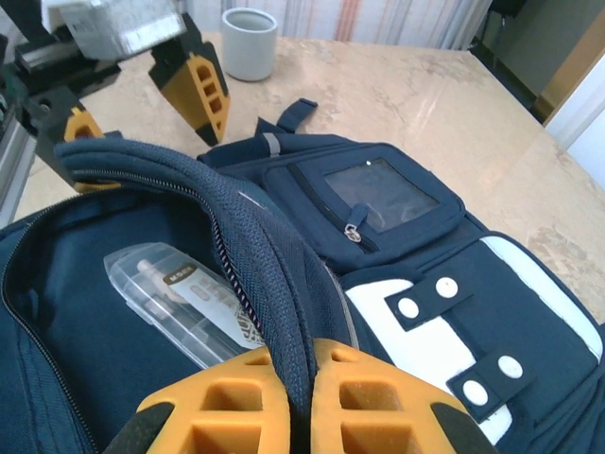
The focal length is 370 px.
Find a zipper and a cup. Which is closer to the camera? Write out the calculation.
Zipper: pixel (350, 231), depth ~ 28.2 cm
Cup: pixel (249, 32), depth ~ 47.6 cm
Comparison: 28.2 < 47.6
Answer: zipper
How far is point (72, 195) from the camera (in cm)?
35.5
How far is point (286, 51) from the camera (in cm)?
61.3
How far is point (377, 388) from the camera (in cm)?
7.1
